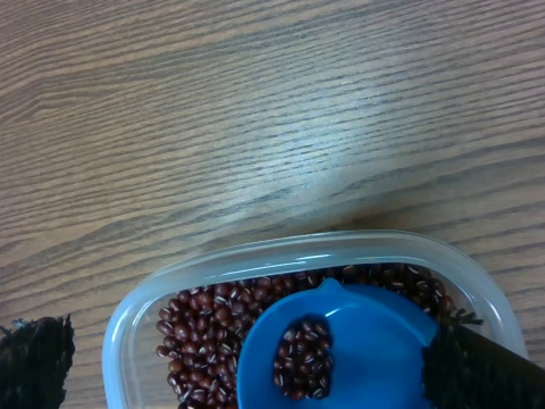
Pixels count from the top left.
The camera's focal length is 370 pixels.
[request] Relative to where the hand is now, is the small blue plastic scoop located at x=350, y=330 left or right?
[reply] Right
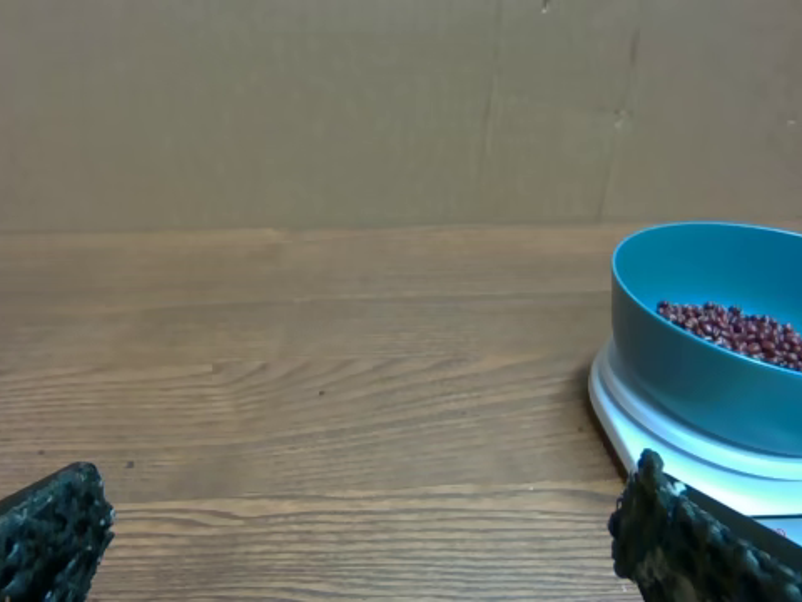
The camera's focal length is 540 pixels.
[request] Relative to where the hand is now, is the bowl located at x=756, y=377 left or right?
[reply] Right
